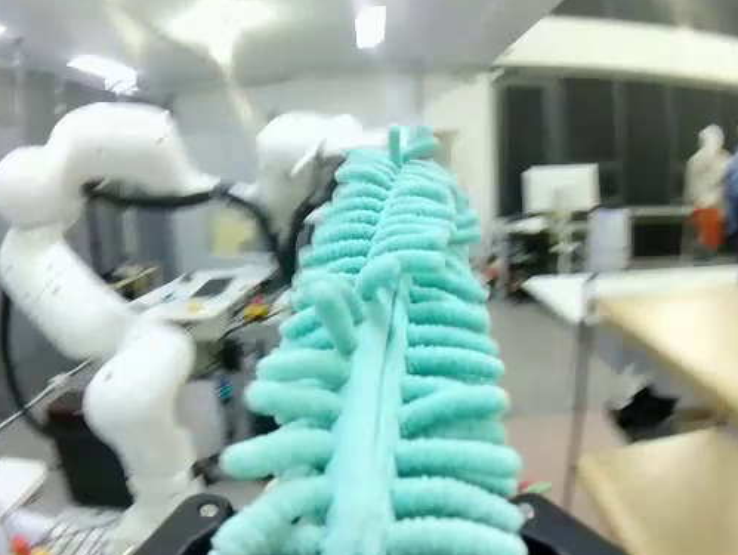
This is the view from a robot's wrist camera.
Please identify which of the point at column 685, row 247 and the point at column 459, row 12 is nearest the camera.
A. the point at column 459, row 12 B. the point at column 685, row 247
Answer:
A
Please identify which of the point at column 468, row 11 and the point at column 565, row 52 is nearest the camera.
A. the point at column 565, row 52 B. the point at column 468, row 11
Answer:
B
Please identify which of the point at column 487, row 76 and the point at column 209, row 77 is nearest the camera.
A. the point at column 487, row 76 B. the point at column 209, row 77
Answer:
B
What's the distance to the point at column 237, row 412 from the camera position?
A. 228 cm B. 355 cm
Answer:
A
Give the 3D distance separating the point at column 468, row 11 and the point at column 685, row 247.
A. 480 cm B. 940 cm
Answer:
A
